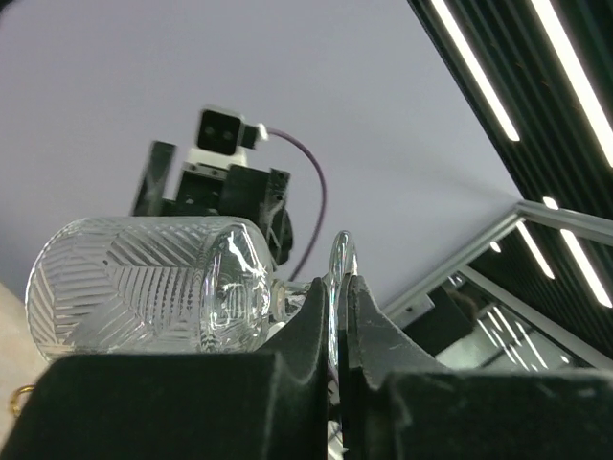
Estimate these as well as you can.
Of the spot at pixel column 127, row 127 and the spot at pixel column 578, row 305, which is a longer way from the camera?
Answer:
The spot at pixel column 578, row 305
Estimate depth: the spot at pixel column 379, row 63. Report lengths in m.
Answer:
0.81 metres
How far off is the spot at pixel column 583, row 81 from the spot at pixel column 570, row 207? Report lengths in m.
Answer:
1.11 metres
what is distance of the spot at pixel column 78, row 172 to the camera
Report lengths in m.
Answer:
0.84 metres
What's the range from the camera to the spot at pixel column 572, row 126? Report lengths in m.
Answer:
2.18 metres
